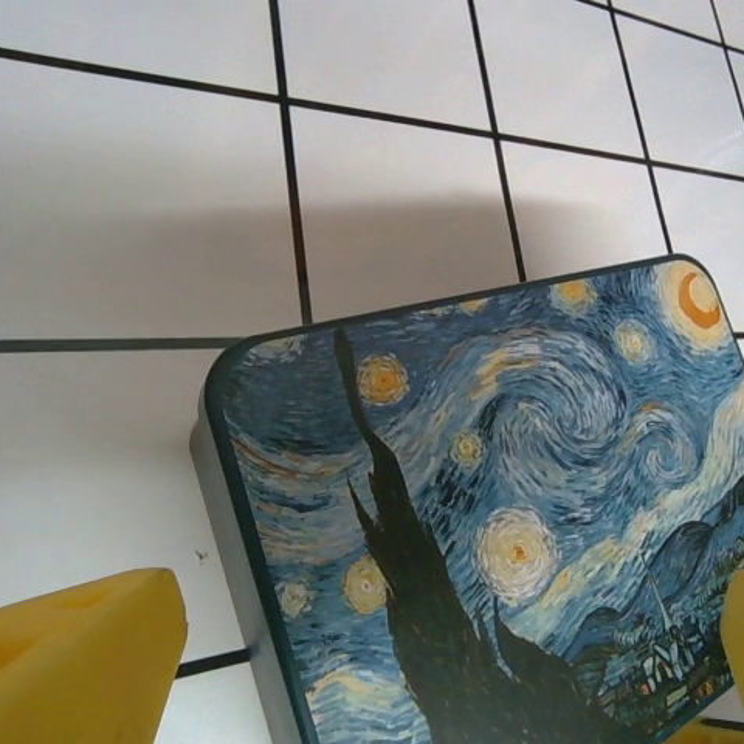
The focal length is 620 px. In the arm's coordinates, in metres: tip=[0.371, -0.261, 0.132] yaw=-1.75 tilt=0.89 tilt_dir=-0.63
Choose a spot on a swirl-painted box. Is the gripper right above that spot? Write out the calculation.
Swirl-painted box: pixel (541, 465)
Where the gripper would land: (347, 591)
Gap right in the picture ≈ 0.051 m
Gap up in the picture ≈ 0.032 m
Picture right, in the arm's axes = (cos(yaw), sin(yaw)) = (cos(-1.75), sin(-1.75)) = (-0.178, -0.984)
Picture up, in the arm's axes = (-sin(yaw), cos(yaw)) = (0.984, -0.178)
Move = gap right × picture right + gap up × picture up = 0.051 × (-0.178, -0.984) + 0.032 × (0.984, -0.178) = (0.022, -0.056) m
New position = tip + move = (0.371, -0.261) + (0.022, -0.056) = (0.393, -0.317) m
Distance to move = √(0.022² + (-0.056)²) = 0.060 m
Lined up (within 0.02 m)? 0.060 ≥ 0.02, so no
